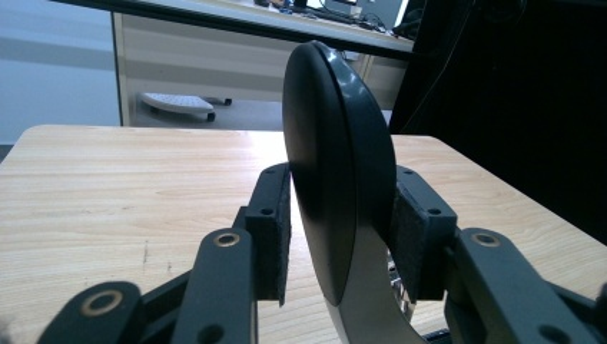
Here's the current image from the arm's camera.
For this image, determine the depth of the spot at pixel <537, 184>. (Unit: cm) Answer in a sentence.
That's 121.2 cm.
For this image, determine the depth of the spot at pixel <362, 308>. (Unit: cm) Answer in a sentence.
That's 9.5 cm.
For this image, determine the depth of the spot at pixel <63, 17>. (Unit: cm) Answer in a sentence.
That's 108.0 cm.
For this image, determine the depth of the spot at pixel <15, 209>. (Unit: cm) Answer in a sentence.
That's 30.2 cm.
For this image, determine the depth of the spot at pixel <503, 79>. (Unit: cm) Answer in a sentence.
That's 131.8 cm.
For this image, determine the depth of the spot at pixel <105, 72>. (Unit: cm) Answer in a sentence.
That's 121.1 cm.
